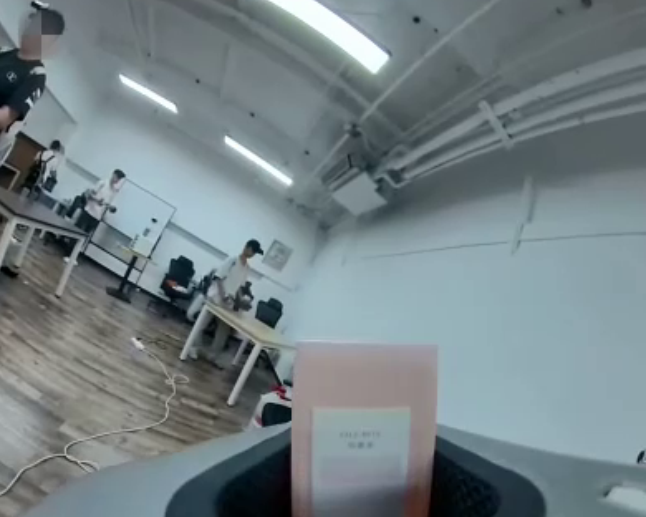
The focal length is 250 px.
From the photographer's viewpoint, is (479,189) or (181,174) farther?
(181,174)

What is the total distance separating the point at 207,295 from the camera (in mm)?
3079

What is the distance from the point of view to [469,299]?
148.3cm

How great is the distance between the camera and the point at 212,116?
404.5 centimetres

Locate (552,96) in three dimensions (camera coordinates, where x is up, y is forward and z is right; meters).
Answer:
(1.112, 1.109, 1.400)

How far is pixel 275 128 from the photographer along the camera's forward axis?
3.972 metres

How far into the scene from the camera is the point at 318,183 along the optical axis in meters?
4.507

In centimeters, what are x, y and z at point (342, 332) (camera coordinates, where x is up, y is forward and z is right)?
(-83.4, 275.0, 20.6)

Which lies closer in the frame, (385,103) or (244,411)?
(244,411)

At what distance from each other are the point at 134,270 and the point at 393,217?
15.689 feet

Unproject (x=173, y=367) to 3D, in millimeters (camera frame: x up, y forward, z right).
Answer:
(-1095, 2360, -1627)

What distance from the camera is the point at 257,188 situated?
5296mm

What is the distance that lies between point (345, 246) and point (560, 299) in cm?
343.1

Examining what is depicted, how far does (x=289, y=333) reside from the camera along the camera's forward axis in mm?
4353

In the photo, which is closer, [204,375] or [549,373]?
[549,373]

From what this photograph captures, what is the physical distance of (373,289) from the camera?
2666mm

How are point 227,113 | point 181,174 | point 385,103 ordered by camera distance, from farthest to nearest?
1. point 181,174
2. point 227,113
3. point 385,103

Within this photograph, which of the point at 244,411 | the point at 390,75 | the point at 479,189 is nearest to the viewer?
the point at 479,189

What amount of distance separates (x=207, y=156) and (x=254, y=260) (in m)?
2.357

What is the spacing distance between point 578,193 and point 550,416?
1366mm

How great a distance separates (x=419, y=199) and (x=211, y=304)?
275.7 cm

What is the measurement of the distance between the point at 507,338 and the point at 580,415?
55.1 cm

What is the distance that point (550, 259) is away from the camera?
3.580ft
